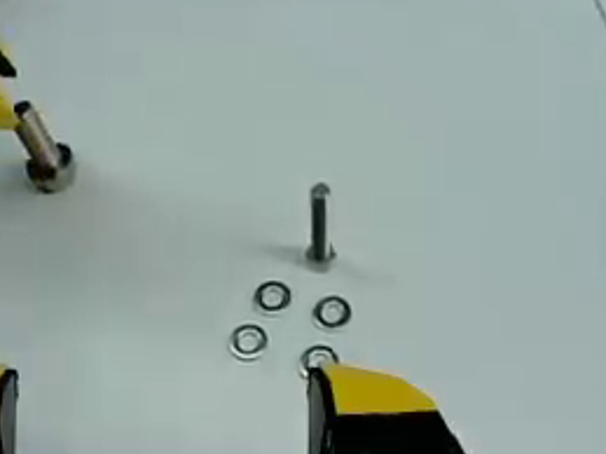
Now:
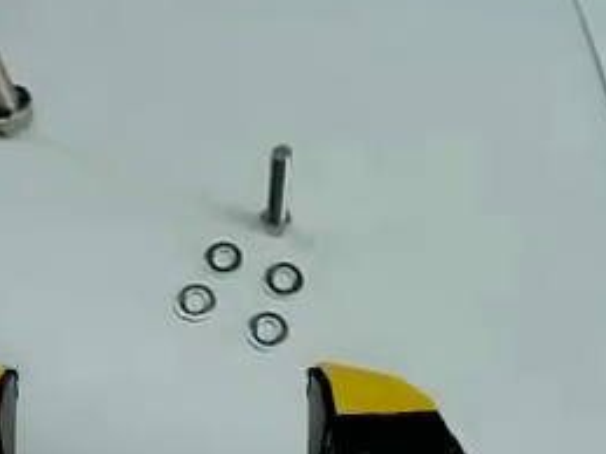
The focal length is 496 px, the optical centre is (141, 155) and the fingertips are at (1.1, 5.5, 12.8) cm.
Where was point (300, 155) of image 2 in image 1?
[339, 188]
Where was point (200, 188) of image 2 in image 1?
[244, 230]
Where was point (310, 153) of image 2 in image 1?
[348, 185]
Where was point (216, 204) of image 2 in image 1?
[261, 245]
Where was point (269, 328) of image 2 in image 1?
[320, 360]
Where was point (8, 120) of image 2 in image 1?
[52, 179]
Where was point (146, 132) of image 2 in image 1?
[187, 180]
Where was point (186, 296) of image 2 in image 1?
[238, 337]
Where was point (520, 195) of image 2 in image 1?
[555, 203]
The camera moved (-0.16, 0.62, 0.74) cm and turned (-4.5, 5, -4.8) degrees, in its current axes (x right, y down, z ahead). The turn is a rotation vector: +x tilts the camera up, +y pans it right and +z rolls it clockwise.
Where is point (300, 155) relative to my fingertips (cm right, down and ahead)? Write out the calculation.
Match in image 1: (339, 188)
Lens distortion: too large to triangulate
Estimated depth: about 28.6 cm
Right of the camera: about 9.5 cm
Down from the camera: about 0.0 cm
From the fingertips = (right, down, depth) - fingertips = (9.5, 0.0, 28.6) - (1.1, 5.5, 12.8) = (8.4, -5.5, 15.8) cm
Between the fingers? no
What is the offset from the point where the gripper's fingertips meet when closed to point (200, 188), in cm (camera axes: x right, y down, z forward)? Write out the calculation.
Match in image 1: (244, 230)
Lens distortion: small
Without the rotation = (244, 230) rotated by (4.5, -5, 4.8) degrees = (194, 196)
Shift in y = 196 - 188 = 8 px, too small to triangulate
Estimated depth: about 28.4 cm
Right of the camera = (x - centre x) * depth / focal length = (200 - 141) * 28.4 / 496 = 3.4 cm
Down from the camera = (y - centre y) * depth / focal length = (188 - 155) * 28.4 / 496 = 1.9 cm
From the fingertips = (right, down, depth) - fingertips = (3.4, 1.9, 28.4) - (1.1, 5.5, 12.8) = (2.3, -3.6, 15.6) cm
Between the fingers? no
